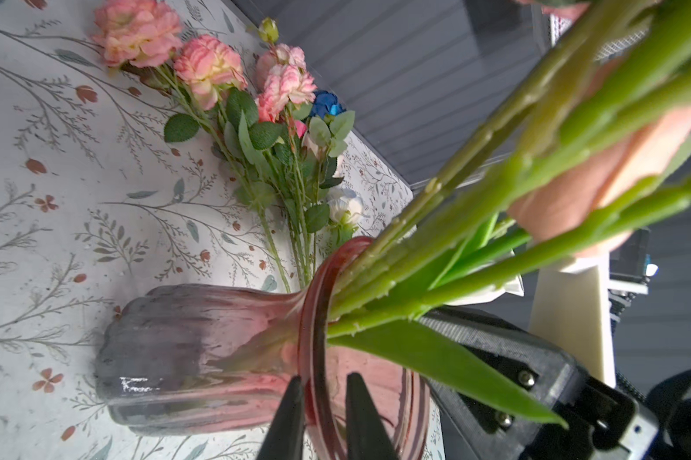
A gripper closing on the pink rose at pixel (207, 65) needs an opening of about 6.1 cm.
Measured from the camera, the pink rose at pixel (207, 65) is 29.3 cm away.
